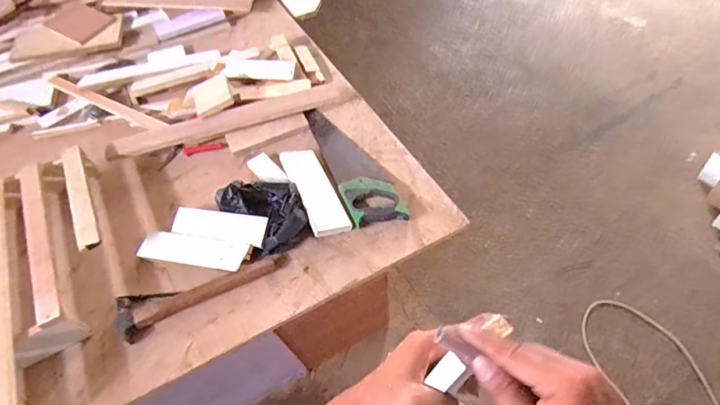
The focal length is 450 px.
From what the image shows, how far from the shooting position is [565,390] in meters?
0.306

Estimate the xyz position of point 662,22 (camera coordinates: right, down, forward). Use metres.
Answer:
(1.452, -0.862, 2.170)

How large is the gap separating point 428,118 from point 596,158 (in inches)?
28.56

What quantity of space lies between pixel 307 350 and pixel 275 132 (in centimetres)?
64.6

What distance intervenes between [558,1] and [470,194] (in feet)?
4.142

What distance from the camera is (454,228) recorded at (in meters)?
0.924

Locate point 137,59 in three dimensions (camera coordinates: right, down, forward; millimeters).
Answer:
(-645, -414, 1310)

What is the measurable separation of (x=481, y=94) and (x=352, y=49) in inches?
26.64

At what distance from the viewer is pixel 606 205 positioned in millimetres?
1729

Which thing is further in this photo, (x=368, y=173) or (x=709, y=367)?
(x=709, y=367)

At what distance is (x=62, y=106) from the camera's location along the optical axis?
118.1cm

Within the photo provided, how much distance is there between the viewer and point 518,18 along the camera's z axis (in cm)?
231.1

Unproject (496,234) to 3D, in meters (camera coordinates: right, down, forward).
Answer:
(0.528, 0.123, 1.749)

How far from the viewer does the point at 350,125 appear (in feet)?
3.630

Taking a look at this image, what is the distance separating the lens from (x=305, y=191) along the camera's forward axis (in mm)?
957

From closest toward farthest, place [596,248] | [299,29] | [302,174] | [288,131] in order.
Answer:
[302,174] < [288,131] < [299,29] < [596,248]

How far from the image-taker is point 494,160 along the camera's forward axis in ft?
6.333

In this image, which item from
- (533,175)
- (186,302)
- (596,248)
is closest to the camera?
(186,302)

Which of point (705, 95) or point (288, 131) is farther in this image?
point (705, 95)

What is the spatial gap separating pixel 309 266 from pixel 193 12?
0.989 m

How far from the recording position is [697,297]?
5.009 ft

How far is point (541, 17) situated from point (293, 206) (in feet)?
6.447

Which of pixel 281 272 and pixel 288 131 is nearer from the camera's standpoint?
pixel 281 272
